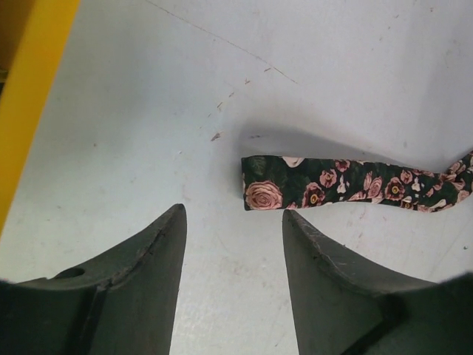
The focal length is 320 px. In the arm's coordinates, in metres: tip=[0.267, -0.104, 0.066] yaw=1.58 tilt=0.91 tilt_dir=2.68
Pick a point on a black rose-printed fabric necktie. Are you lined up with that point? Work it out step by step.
Black rose-printed fabric necktie: at (287, 183)
Going straight down, the gripper lands at: (183, 197)
Error right in the picture ≈ 0.056 m
Error up in the picture ≈ 0.009 m
Picture right, in the arm's axes = (cos(yaw), sin(yaw)) = (cos(1.58), sin(1.58)) = (-0.009, 1.000)
Picture up, in the arm's axes = (-sin(yaw), cos(yaw)) = (-1.000, -0.009)
Move = error right × picture right + error up × picture up = 0.056 × (-0.009, 1.000) + 0.009 × (-1.000, -0.009) = (-0.010, 0.056) m
Target = tip + move = (0.267, -0.104) + (-0.010, 0.056) = (0.257, -0.048) m
Distance to move = √((-0.010)² + 0.056²) = 0.057 m
Lined up (within 0.02 m)? 0.057 ≥ 0.02, so no
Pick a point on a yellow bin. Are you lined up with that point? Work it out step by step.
Yellow bin: at (28, 24)
Going straight down, the gripper lands at: (183, 197)
Error right in the picture ≈ -0.076 m
Error up in the picture ≈ 0.071 m
Picture right, in the arm's axes = (cos(yaw), sin(yaw)) = (cos(1.58), sin(1.58)) = (-0.009, 1.000)
Picture up, in the arm's axes = (-sin(yaw), cos(yaw)) = (-1.000, -0.009)
Move = error right × picture right + error up × picture up = -0.076 × (-0.009, 1.000) + 0.071 × (-1.000, -0.009) = (-0.070, -0.077) m
Target = tip + move = (0.267, -0.104) + (-0.070, -0.077) = (0.197, -0.181) m
Distance to move = √((-0.070)² + (-0.077)²) = 0.104 m
Lined up (within 0.02 m)? 0.104 ≥ 0.02, so no
